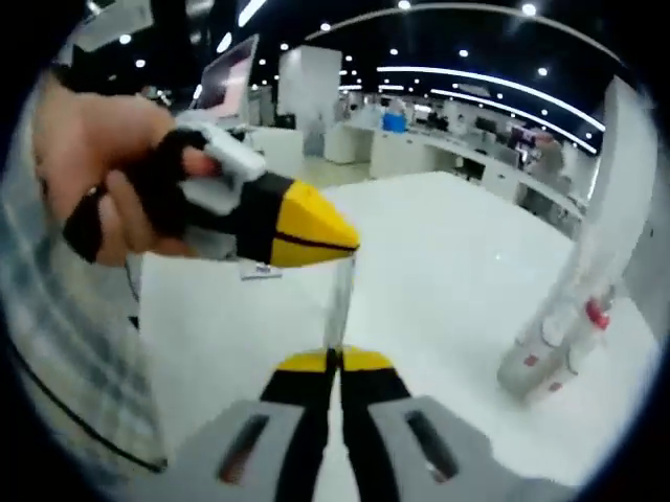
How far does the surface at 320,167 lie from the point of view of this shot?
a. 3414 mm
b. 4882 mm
a. 3414 mm
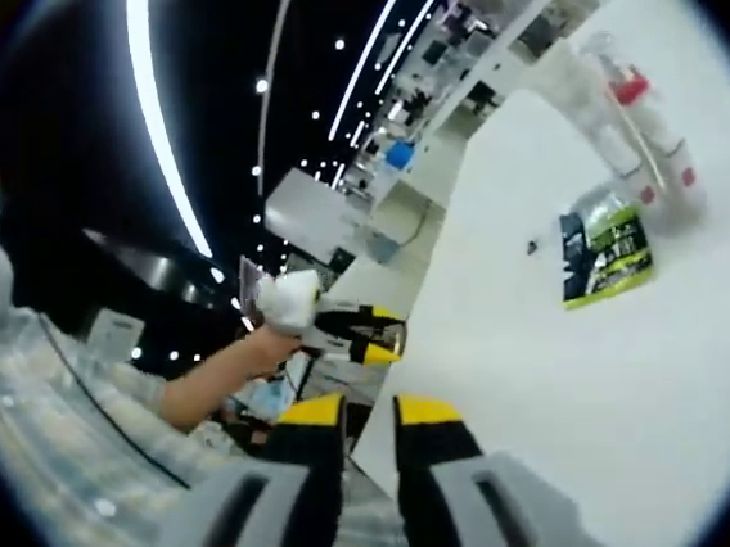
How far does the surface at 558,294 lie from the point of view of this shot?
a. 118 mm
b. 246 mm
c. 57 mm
b. 246 mm
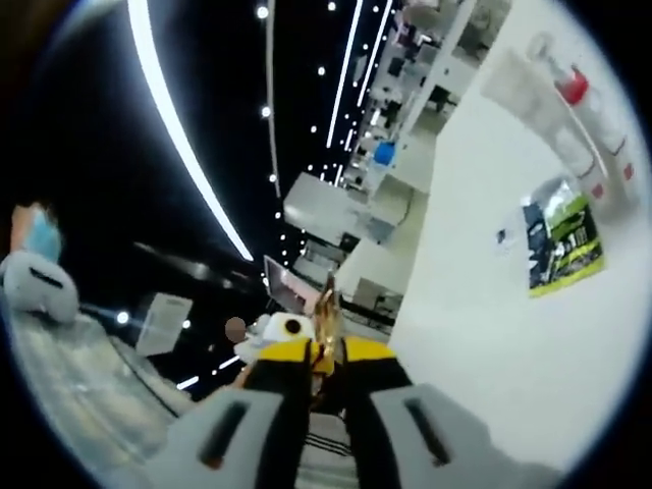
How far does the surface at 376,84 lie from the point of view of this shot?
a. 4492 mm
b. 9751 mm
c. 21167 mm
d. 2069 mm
a. 4492 mm
